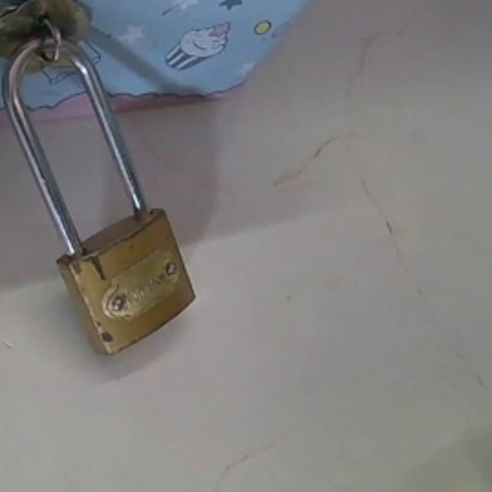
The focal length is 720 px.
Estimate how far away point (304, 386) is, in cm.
20.5
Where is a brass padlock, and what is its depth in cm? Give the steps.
Pixel: (125, 277)
Opposite edges: (32, 41), (149, 333)
Apparent size = sqrt((149 - 32)^2 + (333 - 41)^2) = 315 px
True size ≈ 7.2 cm
Depth = focal length * true size / apparent size = 720 * 7.2 / 315 = 16.5 cm
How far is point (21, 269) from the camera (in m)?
0.181
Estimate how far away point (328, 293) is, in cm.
21.9
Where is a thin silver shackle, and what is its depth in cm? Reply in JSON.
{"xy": [15, 70], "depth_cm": 15.2}
